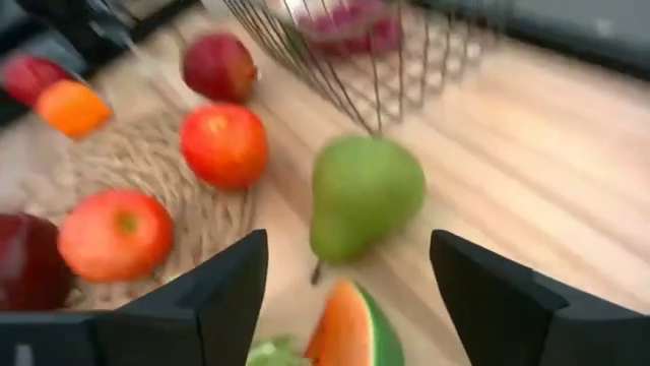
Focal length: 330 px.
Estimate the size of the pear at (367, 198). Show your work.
True size ≈ 8.0 cm
Edge pixels: (366, 250), (370, 137)
Apparent size = √((370 − 366)² + (250 − 137)²) = 113 px
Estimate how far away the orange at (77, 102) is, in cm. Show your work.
True size ≈ 7.1 cm
Edge pixels: (53, 127), (91, 89)
Apparent size = √((91 − 53)² + (127 − 89)²) = 54 px
Depth = focal length × true size ÷ apparent size = 330 × 7.1 ÷ 54 = 43.4 cm
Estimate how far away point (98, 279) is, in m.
0.235
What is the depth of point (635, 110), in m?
0.257
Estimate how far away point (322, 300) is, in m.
0.238
